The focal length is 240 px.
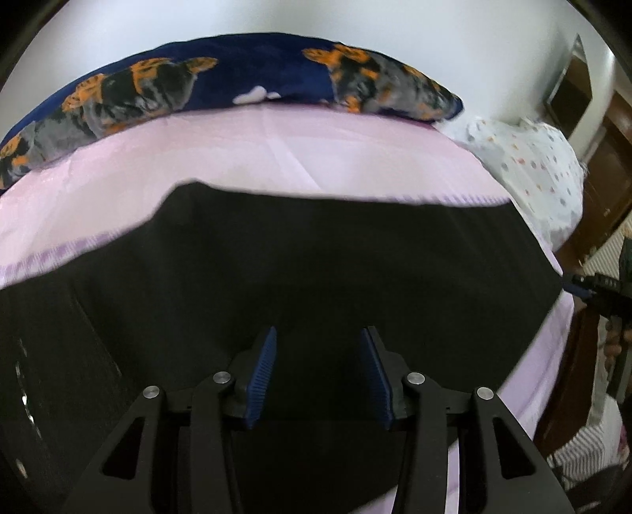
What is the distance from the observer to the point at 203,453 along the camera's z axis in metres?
0.042

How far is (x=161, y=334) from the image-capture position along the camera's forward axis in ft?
0.347

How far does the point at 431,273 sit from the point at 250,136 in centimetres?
25.2

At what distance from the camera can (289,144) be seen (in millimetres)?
265

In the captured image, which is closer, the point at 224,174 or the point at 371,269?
the point at 371,269

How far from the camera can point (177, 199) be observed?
0.487 feet

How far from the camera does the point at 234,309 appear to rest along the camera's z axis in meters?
0.129

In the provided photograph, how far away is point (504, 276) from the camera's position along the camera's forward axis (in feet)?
0.778

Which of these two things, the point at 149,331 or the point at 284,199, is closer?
the point at 149,331

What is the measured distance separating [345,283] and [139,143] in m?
0.293

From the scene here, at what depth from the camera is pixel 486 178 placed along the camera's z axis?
1.407 feet

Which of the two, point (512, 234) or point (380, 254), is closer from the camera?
point (380, 254)

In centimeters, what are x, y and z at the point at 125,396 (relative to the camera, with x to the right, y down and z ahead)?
(-9.7, 6.6, 8.2)

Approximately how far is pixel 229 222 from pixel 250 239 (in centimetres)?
1.9

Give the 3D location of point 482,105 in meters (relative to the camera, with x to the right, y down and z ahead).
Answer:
(0.622, -0.601, 0.594)

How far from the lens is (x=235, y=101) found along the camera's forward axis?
0.938 feet

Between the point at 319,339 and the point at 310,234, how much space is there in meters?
0.079

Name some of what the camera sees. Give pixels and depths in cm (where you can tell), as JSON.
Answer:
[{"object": "dotted white bedding", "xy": [525, 157]}, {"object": "navy orange-patterned blanket", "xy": [252, 75], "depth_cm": 25.5}, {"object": "black pants", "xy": [308, 272], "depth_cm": 15.9}, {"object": "pink bedsheet", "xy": [276, 154], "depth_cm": 24.5}]
